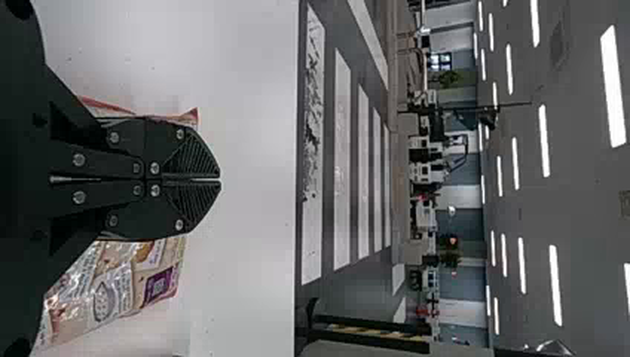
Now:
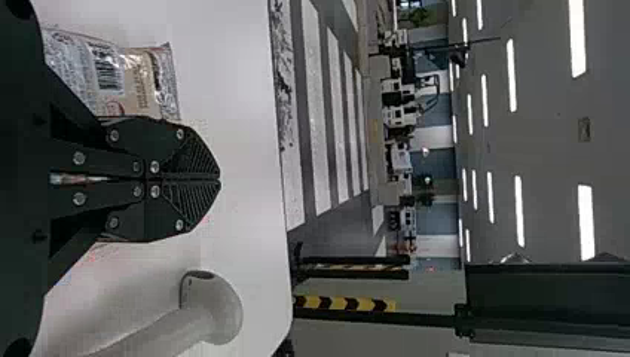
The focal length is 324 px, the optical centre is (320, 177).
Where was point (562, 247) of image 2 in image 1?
[609, 333]
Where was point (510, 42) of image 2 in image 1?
[542, 107]
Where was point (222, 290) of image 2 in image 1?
out of view
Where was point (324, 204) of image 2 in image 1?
[343, 259]
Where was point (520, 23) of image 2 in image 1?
[552, 89]
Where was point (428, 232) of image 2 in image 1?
[452, 297]
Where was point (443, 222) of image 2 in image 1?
[469, 287]
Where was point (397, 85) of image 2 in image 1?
[425, 142]
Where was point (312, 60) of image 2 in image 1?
[342, 114]
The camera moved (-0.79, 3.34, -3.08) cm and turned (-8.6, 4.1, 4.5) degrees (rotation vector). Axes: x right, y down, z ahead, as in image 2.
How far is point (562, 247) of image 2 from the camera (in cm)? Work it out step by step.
Same point in image 1: (609, 333)
Lens distortion: small
Without the rotation = (609, 333) rotated by (8.6, -4.1, -4.5) degrees = (565, 251)
Shift in y = 251 - 247 = 4 px, too small to triangulate
Depth by eye ≈ 404.4 cm
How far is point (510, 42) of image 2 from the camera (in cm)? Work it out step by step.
Same point in image 1: (542, 107)
Lens distortion: small
Without the rotation = (542, 107) rotated by (8.6, -4.1, -4.5) degrees = (511, 42)
Shift in x = 511 - 510 = 1 px, too small to triangulate
Depth by eye ≈ 564.0 cm
